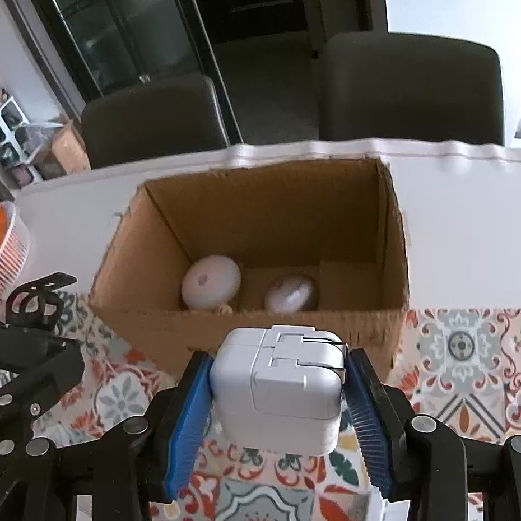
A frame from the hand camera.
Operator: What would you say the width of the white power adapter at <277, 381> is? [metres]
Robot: 0.039
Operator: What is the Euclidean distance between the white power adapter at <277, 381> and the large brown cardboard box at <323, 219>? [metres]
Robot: 0.245
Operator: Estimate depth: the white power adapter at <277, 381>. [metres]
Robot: 0.093
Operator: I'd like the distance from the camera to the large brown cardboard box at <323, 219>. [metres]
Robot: 0.321
